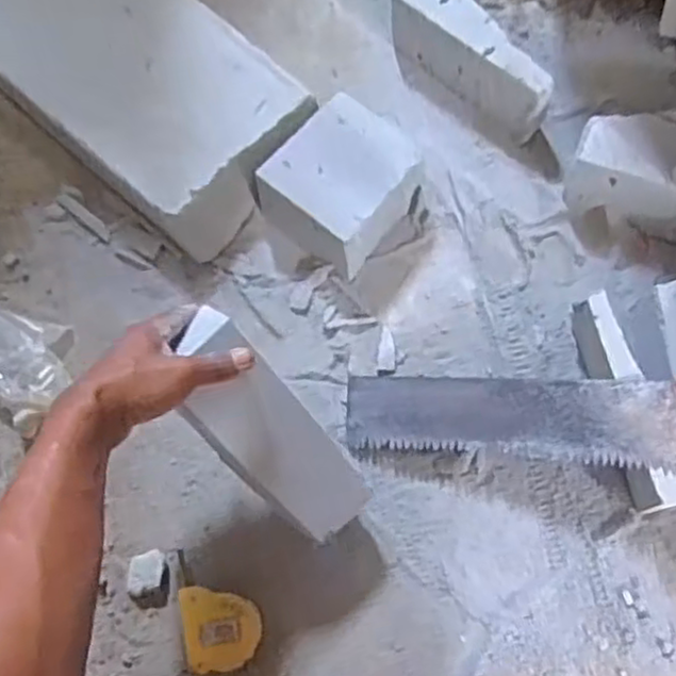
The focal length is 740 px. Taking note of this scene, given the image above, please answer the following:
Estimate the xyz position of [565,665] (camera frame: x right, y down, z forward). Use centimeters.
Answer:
(20.0, 28.8, 61.6)

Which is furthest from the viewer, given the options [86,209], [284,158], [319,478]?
[86,209]

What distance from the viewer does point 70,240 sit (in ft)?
2.657

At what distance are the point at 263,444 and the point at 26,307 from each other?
36.2 centimetres

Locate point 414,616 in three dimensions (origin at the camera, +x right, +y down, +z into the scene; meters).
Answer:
(0.069, 0.252, 0.643)

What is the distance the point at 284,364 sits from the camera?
0.751 metres

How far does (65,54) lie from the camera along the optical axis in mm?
788

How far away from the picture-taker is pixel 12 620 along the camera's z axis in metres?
0.343

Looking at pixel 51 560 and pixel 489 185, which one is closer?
pixel 51 560

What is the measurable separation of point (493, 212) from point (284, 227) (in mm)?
220

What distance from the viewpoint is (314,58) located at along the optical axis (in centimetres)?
86.5

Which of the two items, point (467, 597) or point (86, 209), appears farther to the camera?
point (86, 209)

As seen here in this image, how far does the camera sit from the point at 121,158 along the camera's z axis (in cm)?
75.0

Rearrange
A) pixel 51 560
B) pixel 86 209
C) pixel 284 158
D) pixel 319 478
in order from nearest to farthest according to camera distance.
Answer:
pixel 51 560
pixel 319 478
pixel 284 158
pixel 86 209

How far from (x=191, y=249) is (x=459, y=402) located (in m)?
0.310

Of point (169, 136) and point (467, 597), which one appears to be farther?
point (169, 136)

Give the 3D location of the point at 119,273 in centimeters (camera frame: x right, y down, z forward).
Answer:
(-22.6, -6.5, 78.8)

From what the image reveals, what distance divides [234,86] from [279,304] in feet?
0.728

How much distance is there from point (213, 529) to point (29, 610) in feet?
1.112

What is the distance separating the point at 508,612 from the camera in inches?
24.88

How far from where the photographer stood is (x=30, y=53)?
0.785m

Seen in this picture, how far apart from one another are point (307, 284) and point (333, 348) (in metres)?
0.078

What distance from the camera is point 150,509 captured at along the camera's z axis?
70.8cm
